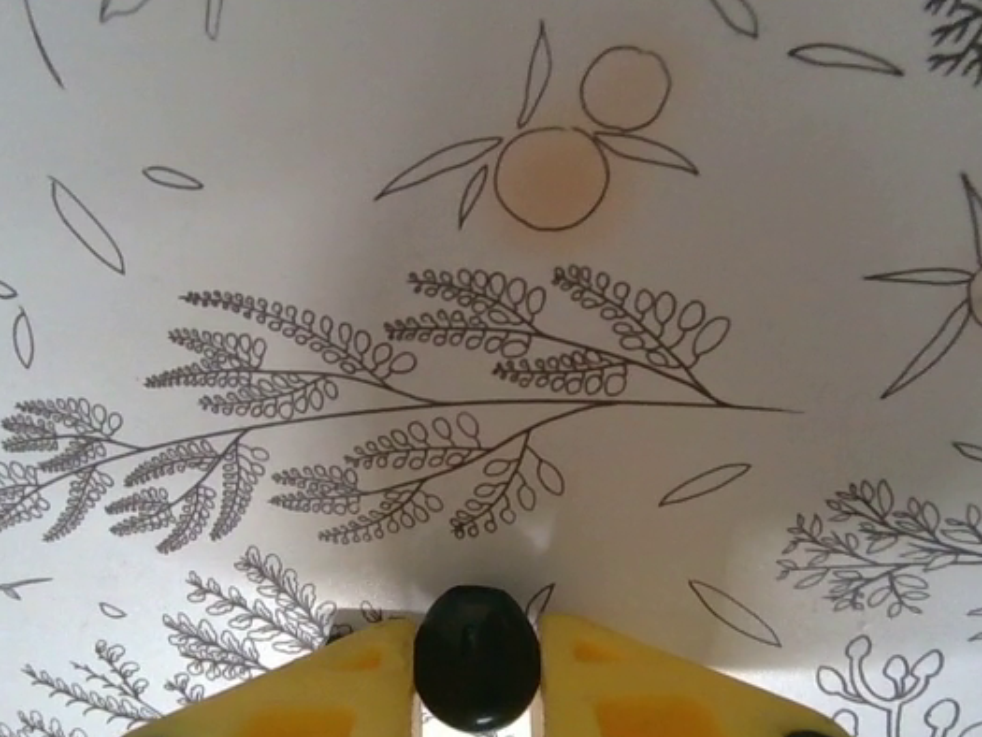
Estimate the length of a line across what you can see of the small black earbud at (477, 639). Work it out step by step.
Physical size ≈ 1.8 cm
Edge pixels: (477, 586), (477, 734)
Apparent size = 734 - 586 = 148 px
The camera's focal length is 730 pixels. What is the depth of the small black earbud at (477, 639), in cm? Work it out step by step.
Distance = focal length × physical size / apparent size = 730 × 1.8 / 148 = 8.9 cm
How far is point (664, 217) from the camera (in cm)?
7.4
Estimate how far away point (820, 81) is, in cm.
6.7
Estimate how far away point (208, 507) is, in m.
0.100
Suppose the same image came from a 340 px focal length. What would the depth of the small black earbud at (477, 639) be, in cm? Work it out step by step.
Distance = focal length × physical size / apparent size = 340 × 1.8 / 148 = 4.1 cm
